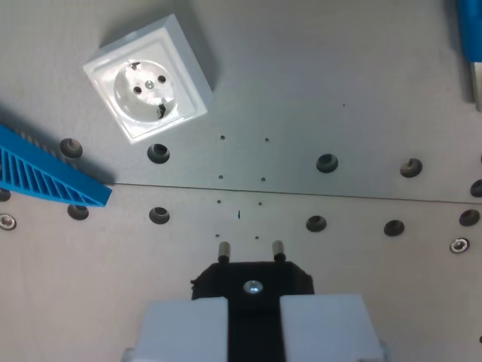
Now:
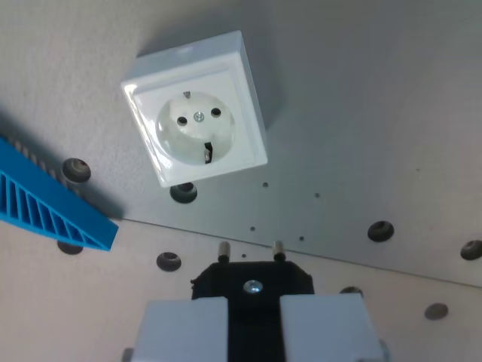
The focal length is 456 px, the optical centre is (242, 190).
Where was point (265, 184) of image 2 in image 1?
[222, 137]
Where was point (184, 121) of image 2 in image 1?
[139, 90]
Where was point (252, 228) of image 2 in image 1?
[220, 177]
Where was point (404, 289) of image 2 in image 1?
[359, 212]
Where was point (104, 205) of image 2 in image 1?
[98, 174]
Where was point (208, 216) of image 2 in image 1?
[182, 171]
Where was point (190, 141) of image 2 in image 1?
[147, 105]
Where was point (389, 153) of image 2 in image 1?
[316, 94]
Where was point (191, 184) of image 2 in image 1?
[164, 147]
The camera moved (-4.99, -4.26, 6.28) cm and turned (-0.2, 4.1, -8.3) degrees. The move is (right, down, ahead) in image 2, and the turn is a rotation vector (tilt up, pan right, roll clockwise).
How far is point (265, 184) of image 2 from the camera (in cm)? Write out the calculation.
Match in image 1: (222, 137)
Lens distortion: small
With the camera's turn undone = (222, 137) rotated by (0.2, -4.1, 8.3) degrees = (197, 130)
Disparity in x = 197 − 265 = -68 px
Pixels from centre = 197 − 242 = -45 px
Depth = (focal length × move right − pixels from centre × move ahead) ÷ disparity = (456 × (-4.99) − (-45) × 6.28) ÷ (-68) = (-2275.44 − (-282.6)) ÷ (-68) = -1992.84 ÷ (-68) = 29.3 cm
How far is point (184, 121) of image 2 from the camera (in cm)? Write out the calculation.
Match in image 1: (139, 90)
Lens distortion: small
With the camera's turn undone = (139, 90) rotated by (0.2, -4.1, 8.3) degrees = (120, 70)
Disparity in x = 120 − 184 = -64 px
Pixels from centre = 120 − 242 = -122 px
Depth = (focal length × move right − pixels from centre × move ahead) ÷ disparity = (456 × (-4.99) − (-122) × 6.28) ÷ (-64) = (-2275.44 − (-766.16)) ÷ (-64) = -1509.28 ÷ (-64) = 23.6 cm
